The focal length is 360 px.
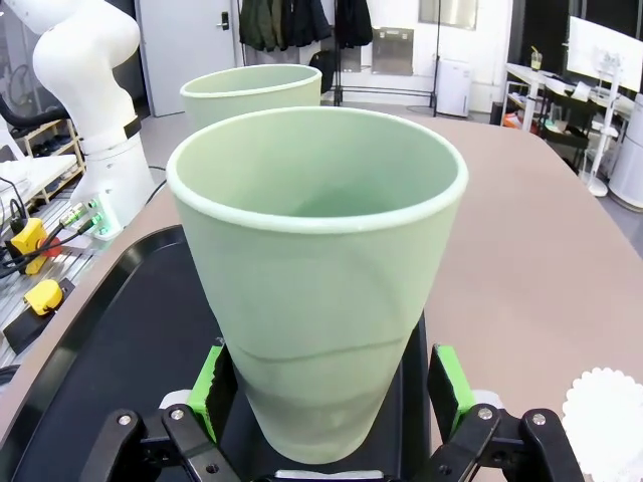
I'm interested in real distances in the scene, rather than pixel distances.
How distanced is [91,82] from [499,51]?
3.947m

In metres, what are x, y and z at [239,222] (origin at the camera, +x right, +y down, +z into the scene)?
(-0.017, -0.007, 0.071)

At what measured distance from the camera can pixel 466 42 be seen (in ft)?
10.176

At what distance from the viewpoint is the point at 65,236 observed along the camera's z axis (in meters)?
0.542

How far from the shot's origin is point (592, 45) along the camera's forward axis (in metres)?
1.694

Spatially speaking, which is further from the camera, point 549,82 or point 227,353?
point 549,82

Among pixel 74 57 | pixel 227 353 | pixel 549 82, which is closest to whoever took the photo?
pixel 227 353

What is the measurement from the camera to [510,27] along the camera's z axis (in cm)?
291.5

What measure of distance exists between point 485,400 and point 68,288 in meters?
0.587

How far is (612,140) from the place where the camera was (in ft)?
7.477

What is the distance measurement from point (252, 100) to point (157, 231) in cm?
21.0

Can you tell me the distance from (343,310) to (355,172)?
6.7 cm

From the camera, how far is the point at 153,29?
124.66 inches

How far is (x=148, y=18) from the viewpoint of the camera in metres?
3.080

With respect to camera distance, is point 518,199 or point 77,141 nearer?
point 518,199

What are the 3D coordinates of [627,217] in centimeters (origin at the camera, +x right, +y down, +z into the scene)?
(216.8, -27.6, 194.1)

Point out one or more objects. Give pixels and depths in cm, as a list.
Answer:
- bare coaster [608, 403]: 18.5 cm

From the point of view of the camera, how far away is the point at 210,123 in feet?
0.597
